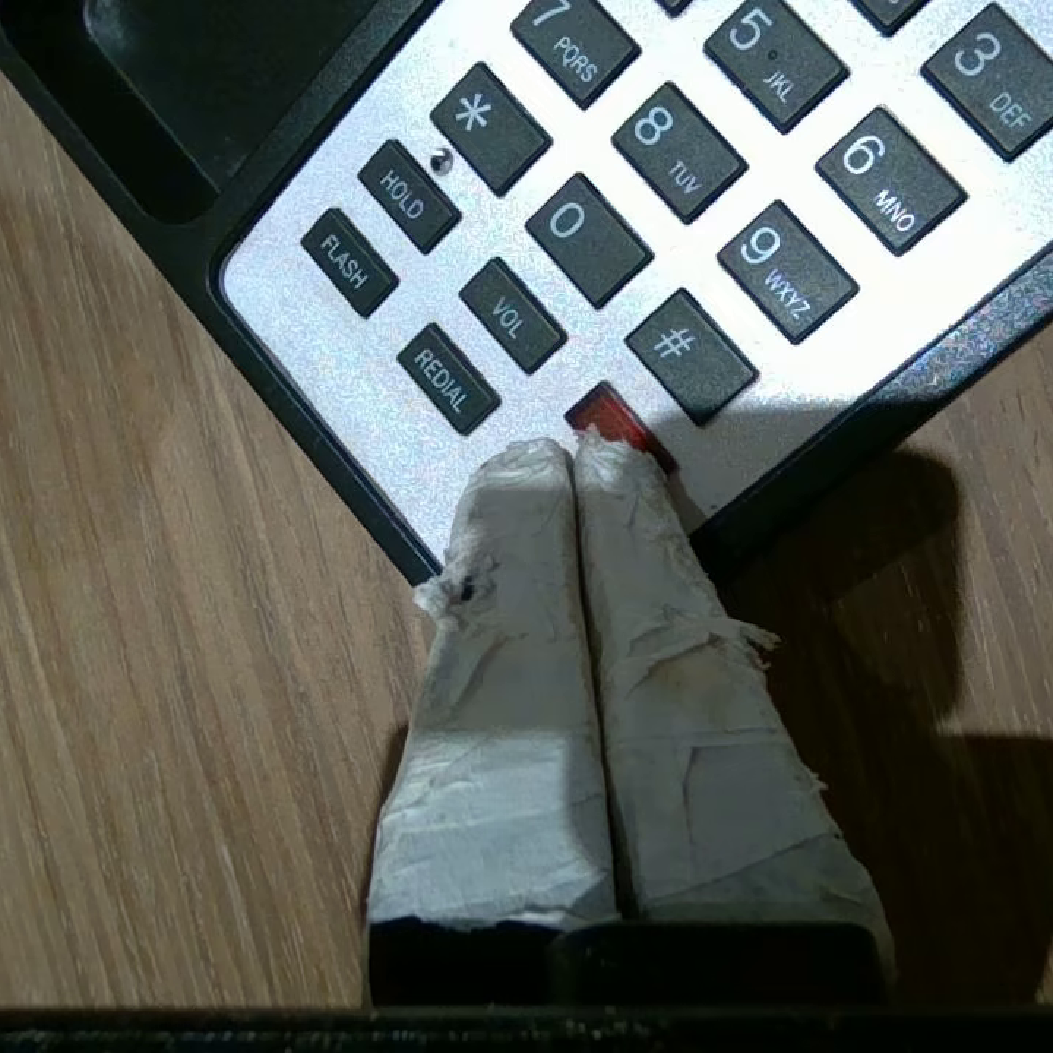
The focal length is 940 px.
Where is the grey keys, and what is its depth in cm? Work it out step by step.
Pixel: (682, 146)
Opposite edges: (637, 110), (717, 194)
Apparent size = √((717 - 637)² + (194 - 110)²) = 116 px
Real size ≈ 1.5 cm
Distance from the camera = focal length · real size / apparent size = 940 · 1.5 / 116 = 12.2 cm
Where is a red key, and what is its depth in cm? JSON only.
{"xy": [613, 420], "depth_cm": 12.6}
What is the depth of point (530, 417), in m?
0.13
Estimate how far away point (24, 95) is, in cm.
14.4
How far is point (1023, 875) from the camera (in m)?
0.13
